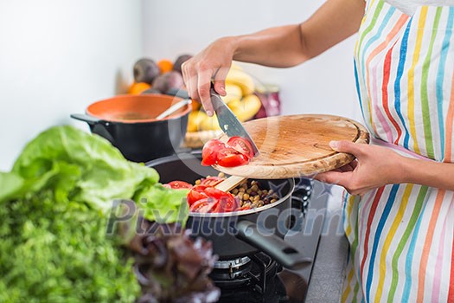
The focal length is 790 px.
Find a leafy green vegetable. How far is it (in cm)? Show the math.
Position in the image: (88, 174)
Edges: (17, 158), (185, 202)
Size in pixels = √((185 − 17)² + (202 − 158)²) = 174 px
Real size ≈ 23.9 cm
Depth = focal length × real size / size in pixels = 790 × 23.9 / 174 = 108.5 cm
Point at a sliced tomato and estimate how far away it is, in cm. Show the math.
Position in the image: (231, 157)
Edges: (218, 156), (248, 160)
Size in pixels = √((248 − 218)² + (160 − 156)²) = 30 px
Real size ≈ 5.3 cm
Depth = focal length × real size / size in pixels = 790 × 5.3 / 30 = 139.6 cm
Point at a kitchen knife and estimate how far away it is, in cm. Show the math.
Position in the image: (230, 120)
Edges: (211, 87), (257, 155)
Size in pixels = √((257 − 211)² + (155 − 87)²) = 82 px
Real size ≈ 15.2 cm
Depth = focal length × real size / size in pixels = 790 × 15.2 / 82 = 146.4 cm
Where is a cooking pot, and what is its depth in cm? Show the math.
Position in the image: (238, 222)
Edges: (150, 162), (309, 262)
Size in pixels = √((309 − 150)² + (262 − 162)²) = 188 px
Real size ≈ 30.8 cm
Depth = focal length × real size / size in pixels = 790 × 30.8 / 188 = 129.4 cm
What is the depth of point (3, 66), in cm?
144.4
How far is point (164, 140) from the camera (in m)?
1.726
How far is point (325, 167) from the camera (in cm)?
135.8
